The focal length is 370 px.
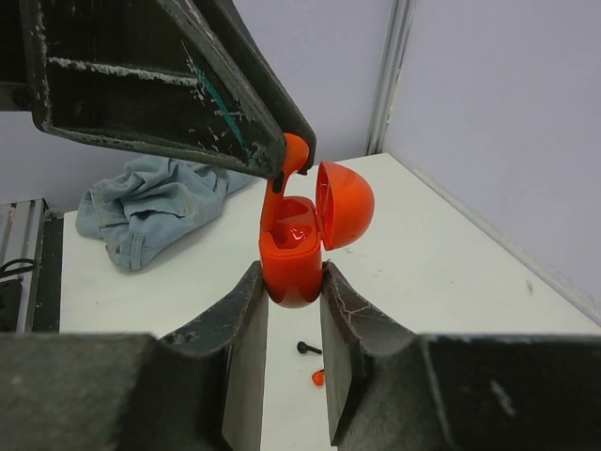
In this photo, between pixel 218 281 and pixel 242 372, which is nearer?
pixel 242 372

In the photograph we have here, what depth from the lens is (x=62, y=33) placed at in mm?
111

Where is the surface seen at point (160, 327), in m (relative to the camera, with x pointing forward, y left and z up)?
(0.483, 0.186, -0.133)

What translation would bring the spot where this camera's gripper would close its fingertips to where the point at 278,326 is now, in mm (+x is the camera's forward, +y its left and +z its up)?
(345, 28, -118)

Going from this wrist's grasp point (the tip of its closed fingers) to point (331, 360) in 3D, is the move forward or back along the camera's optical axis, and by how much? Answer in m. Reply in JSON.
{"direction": "back", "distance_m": 0.049}

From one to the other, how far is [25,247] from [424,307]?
0.628 meters

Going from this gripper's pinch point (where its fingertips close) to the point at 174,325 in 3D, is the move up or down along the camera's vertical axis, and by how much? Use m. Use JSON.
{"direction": "down", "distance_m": 0.115}

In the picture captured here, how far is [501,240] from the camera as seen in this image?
650mm

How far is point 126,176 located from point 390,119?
59.0cm

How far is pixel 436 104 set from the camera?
72.7 centimetres

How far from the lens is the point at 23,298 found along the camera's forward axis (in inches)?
19.84

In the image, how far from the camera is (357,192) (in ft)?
0.379

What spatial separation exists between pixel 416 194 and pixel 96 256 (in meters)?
0.607

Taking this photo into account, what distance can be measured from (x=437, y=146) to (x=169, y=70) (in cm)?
72.6

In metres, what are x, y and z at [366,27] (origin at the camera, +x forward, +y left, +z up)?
(0.732, -0.133, 0.400)

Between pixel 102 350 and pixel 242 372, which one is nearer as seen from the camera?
pixel 102 350

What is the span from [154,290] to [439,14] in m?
0.688

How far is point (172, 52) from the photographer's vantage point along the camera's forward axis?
11.0 centimetres

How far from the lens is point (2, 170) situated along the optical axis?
2.039ft

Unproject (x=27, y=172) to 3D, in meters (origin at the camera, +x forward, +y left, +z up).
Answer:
(0.640, 0.481, 0.096)

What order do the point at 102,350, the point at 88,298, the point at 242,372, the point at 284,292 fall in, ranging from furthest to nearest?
the point at 88,298, the point at 284,292, the point at 242,372, the point at 102,350

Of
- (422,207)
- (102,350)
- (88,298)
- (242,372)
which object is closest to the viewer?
(102,350)

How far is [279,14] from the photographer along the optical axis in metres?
0.648

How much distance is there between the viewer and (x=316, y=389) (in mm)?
431

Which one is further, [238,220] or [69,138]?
[238,220]

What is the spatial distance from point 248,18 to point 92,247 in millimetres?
468

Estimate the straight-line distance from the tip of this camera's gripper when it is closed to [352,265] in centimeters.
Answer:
45.4
